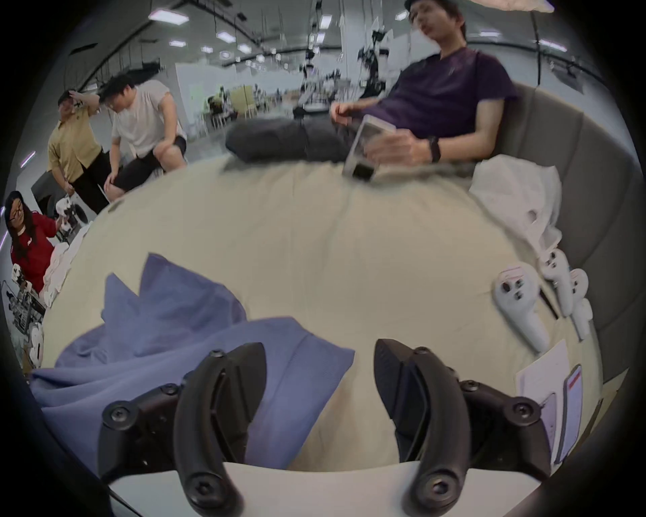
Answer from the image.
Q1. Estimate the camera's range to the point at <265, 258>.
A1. Its depth is about 255 mm.

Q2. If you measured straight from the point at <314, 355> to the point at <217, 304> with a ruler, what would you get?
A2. About 136 mm apart.

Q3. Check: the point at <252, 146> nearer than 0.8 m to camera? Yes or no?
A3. yes

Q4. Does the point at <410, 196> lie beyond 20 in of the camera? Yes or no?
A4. no

